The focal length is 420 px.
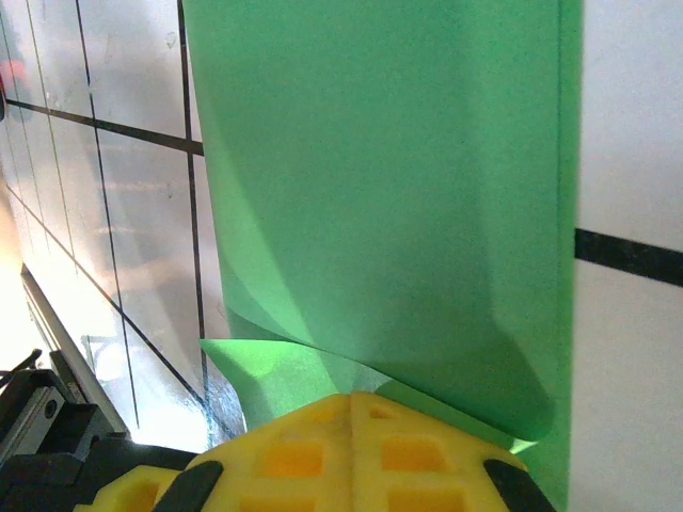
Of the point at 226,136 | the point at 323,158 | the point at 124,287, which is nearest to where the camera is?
the point at 323,158

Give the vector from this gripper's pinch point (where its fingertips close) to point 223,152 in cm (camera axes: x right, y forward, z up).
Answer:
(-3.3, 1.7, 6.3)

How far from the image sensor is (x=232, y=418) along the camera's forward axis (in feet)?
0.489

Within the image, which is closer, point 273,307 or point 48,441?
point 273,307

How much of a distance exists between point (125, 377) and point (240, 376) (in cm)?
17.1

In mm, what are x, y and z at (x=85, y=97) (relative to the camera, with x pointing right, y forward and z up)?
(-121, 198, 77)

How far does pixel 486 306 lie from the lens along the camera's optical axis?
6.5cm

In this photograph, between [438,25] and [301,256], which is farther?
[301,256]

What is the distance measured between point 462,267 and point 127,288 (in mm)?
195

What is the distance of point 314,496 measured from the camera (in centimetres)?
5.7

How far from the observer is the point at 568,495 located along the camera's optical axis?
0.205 feet

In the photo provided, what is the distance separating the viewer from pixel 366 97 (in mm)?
73

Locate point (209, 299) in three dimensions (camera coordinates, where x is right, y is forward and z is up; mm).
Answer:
(-44, 142, -13)

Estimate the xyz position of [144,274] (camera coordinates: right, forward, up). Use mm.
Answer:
(-88, 188, -6)

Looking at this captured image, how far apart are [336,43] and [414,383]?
0.064m

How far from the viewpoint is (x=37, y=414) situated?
13.5 cm

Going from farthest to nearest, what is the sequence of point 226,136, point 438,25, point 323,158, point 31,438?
point 31,438, point 226,136, point 323,158, point 438,25

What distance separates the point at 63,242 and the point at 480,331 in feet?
1.121

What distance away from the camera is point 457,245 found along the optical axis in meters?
0.066

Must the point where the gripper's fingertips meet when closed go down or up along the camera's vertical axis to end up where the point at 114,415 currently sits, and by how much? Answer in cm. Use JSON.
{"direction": "down", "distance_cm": 7.7}

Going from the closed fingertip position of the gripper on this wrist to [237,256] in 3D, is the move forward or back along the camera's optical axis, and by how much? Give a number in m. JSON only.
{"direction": "forward", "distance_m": 0.025}

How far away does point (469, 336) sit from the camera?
0.224ft

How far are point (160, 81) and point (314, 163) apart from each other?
8.1cm

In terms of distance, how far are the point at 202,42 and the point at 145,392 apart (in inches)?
7.54

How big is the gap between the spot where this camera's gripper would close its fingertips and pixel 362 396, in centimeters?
1.0

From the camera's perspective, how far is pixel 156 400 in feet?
0.713

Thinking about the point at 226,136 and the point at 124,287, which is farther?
the point at 124,287
